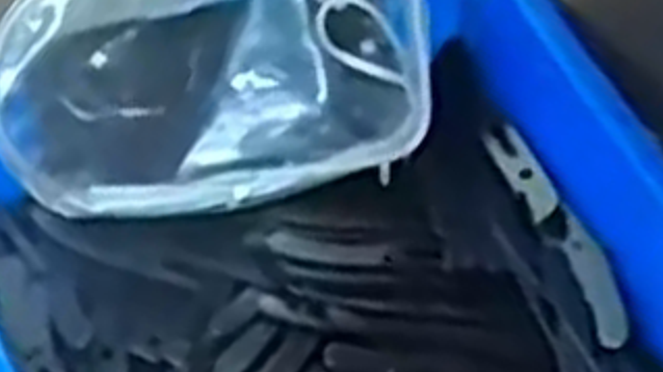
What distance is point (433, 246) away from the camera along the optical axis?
0.67 m

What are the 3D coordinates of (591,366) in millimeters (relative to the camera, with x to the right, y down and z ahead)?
(109, 77, 635)

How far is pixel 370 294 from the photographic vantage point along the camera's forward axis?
0.66 m

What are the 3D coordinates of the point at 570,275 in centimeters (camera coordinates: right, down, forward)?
(10.4, 3.9, 65.7)

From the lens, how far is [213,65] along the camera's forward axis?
25.28 inches

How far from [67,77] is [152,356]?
12.8 centimetres

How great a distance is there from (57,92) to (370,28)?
0.460ft

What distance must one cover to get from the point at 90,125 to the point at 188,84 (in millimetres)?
47

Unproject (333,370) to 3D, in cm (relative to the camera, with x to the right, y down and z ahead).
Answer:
(0.1, 8.1, 64.5)

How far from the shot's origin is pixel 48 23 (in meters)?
0.62

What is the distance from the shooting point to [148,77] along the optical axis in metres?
0.64

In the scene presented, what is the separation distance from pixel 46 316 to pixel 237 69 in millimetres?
139

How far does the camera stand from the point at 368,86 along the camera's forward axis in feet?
2.13

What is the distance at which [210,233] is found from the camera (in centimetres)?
67.5

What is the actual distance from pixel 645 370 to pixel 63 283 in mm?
258

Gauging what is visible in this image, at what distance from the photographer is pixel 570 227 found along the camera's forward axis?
669 millimetres

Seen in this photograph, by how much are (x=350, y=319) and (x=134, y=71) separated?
0.479ft

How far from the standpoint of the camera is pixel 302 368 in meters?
0.65
